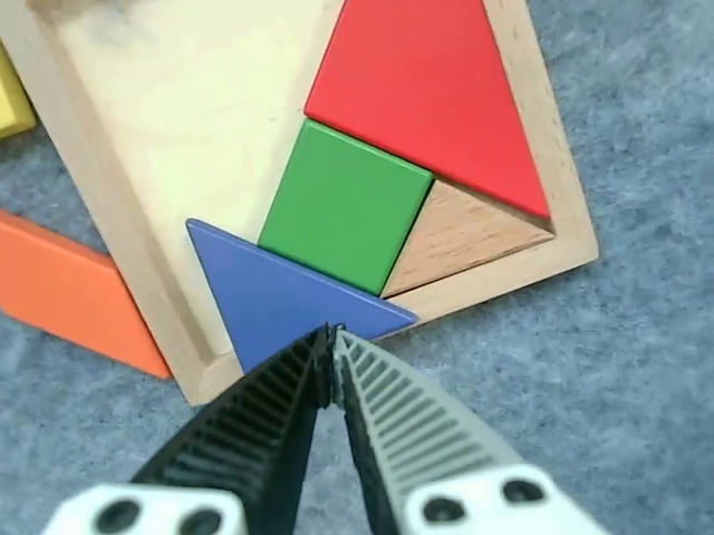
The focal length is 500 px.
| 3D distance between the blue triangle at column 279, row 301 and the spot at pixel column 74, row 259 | 56 millimetres |
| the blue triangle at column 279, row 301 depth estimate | 137 millimetres |
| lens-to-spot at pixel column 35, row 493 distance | 162 millimetres |
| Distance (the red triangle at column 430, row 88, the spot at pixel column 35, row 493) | 173 millimetres |
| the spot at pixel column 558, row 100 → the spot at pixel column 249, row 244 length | 90 millimetres |
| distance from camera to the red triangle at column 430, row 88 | 124 millimetres |
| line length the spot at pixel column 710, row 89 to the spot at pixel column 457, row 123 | 68 millimetres |
